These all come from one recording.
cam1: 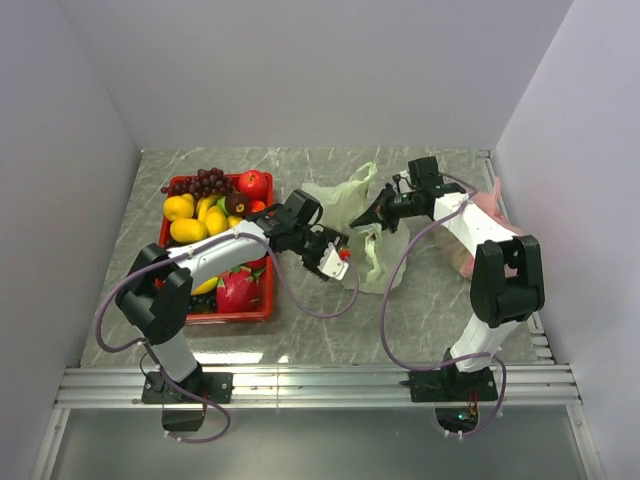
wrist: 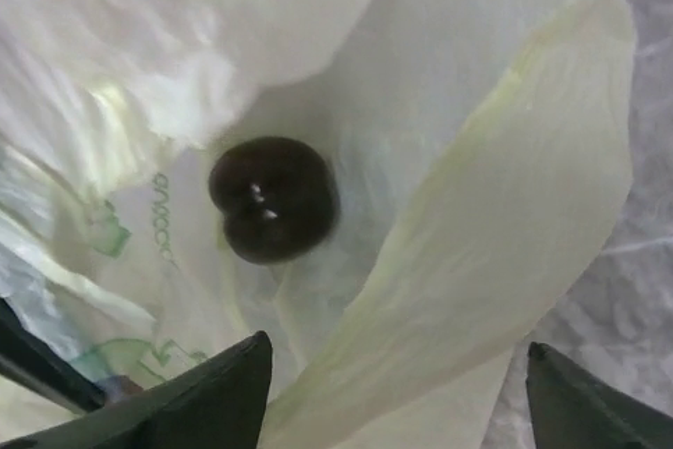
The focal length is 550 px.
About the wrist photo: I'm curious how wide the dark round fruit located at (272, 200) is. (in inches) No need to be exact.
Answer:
2
